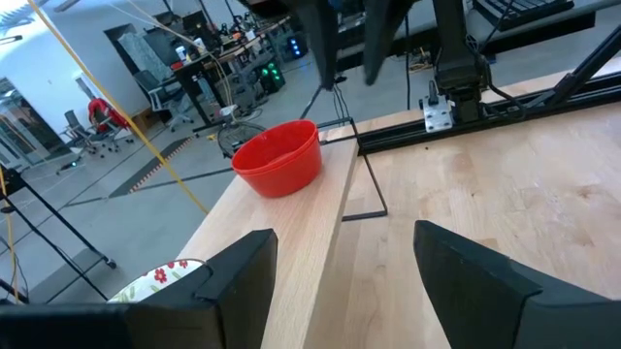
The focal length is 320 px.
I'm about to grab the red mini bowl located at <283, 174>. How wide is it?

approximately 9.8 cm

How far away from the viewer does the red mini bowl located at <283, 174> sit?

approximately 36.2 cm

